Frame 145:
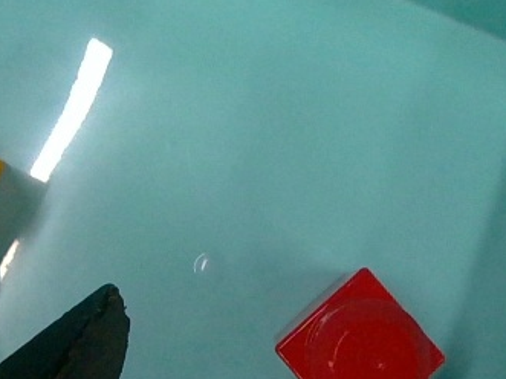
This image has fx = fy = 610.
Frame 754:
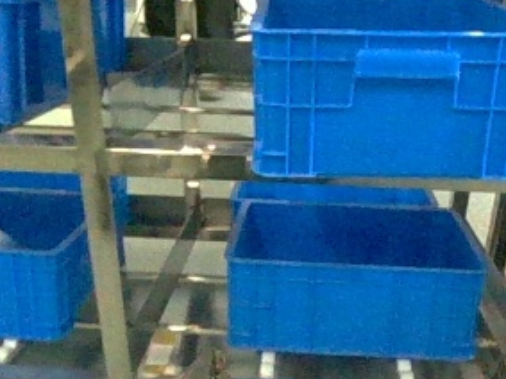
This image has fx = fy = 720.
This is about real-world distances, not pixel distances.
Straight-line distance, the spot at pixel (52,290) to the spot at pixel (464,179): 70.1 cm.
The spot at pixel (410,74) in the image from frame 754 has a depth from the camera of 73.4 cm.
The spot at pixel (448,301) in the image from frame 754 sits 113.9 cm from the camera.
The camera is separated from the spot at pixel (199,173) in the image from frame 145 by 19.3 cm.
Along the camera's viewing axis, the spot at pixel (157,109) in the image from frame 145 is 19.7 cm out.
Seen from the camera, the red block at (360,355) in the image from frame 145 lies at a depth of 12.8 cm.
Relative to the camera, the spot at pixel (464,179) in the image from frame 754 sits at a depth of 81.4 cm.
